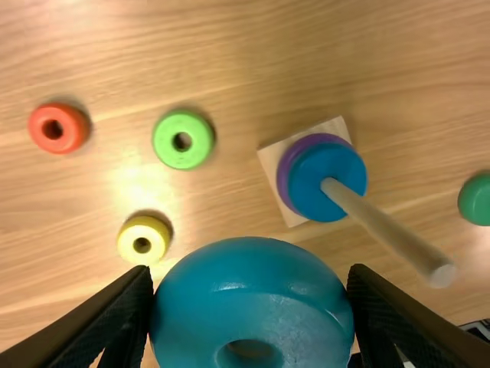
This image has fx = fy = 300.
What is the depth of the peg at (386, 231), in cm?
15.0
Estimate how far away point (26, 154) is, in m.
0.267
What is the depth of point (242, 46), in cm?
26.1
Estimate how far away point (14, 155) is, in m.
0.266
